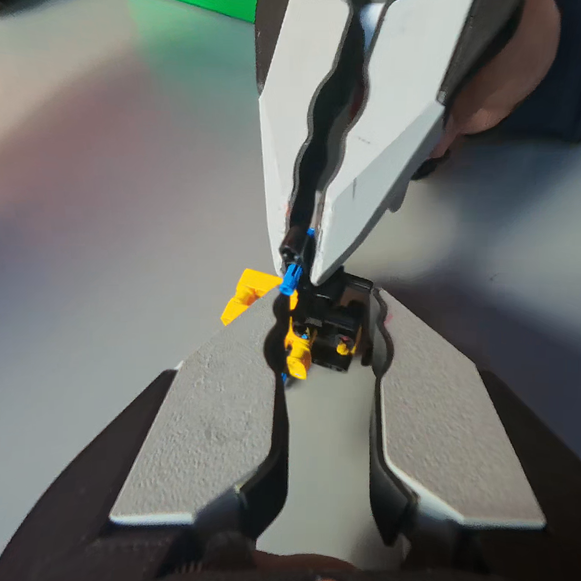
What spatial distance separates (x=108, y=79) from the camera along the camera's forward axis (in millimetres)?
336

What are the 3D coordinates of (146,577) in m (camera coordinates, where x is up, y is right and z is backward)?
(-0.041, -0.020, -0.055)

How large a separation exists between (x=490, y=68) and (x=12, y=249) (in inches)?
10.00

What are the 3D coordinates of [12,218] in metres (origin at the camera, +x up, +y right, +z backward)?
(0.038, -0.156, -0.252)

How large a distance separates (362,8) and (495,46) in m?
0.059

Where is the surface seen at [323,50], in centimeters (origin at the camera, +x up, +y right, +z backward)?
(7.8, 1.3, -14.0)

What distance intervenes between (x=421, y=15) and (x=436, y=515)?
141mm

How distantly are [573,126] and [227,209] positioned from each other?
22.7 cm

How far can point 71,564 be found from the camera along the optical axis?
0.057 m

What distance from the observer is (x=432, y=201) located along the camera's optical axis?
24.6 centimetres

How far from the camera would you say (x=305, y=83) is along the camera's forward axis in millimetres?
139

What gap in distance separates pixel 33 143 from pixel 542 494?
0.338 metres

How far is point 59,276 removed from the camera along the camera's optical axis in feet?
0.736

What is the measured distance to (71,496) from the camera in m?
0.068

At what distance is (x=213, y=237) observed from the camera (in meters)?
0.237

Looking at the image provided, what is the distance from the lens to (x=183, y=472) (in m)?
0.070

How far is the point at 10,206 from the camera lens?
0.258 meters
